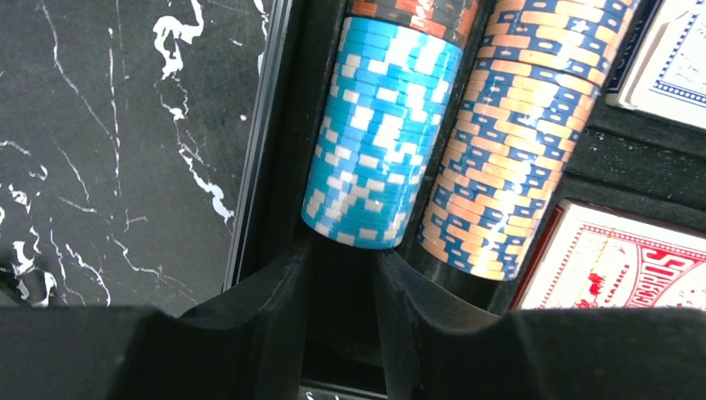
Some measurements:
Measured from the camera, the spot at pixel (270, 362) is 0.081 metres away.
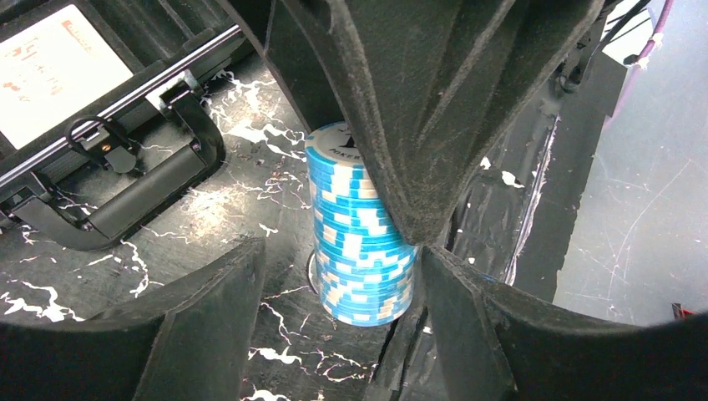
Measured from the camera, the spot at pixel (419, 171) is 0.098 metres away.
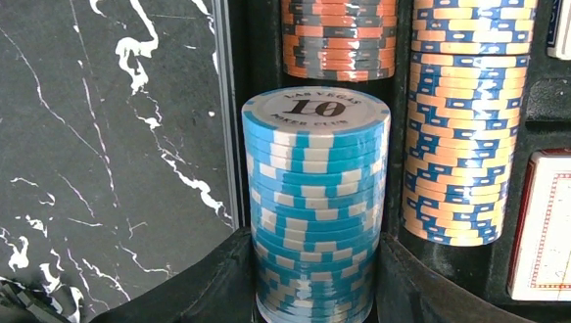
Measured from the camera, the spot at pixel (422, 25) is 0.137 metres away.
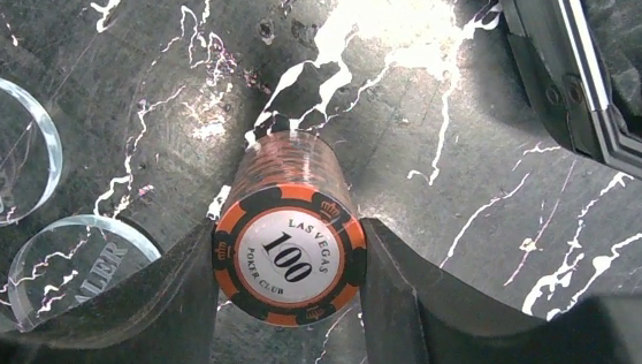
Measured from the camera, the spot at pixel (603, 196) is 0.199 metres away.
